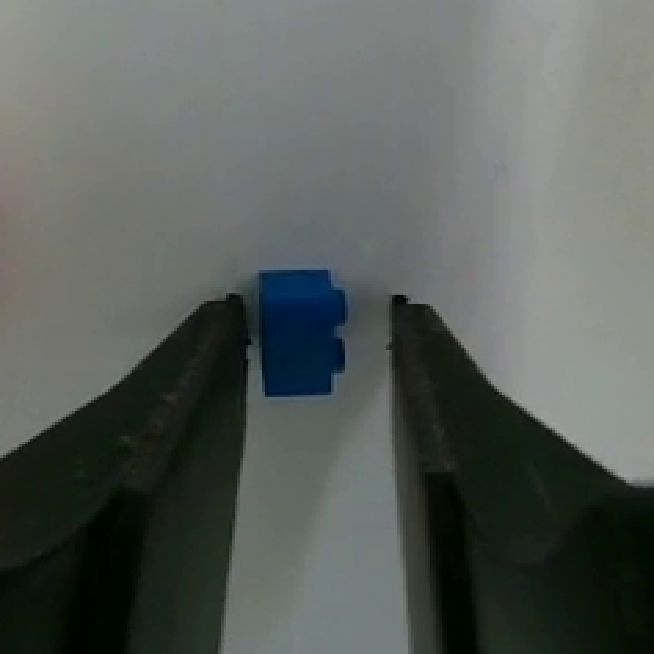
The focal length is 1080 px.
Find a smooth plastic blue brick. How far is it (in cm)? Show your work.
Location: (302, 304)
Edge pixels: (302, 271), (302, 395)
Size in the image = 395 − 271 = 124 px
Real size ≈ 1.7 cm
Depth = focal length × real size / size in the image = 1080 × 1.7 / 124 = 14.8 cm
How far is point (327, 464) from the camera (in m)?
0.164
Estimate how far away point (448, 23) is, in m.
0.137
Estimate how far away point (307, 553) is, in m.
0.170
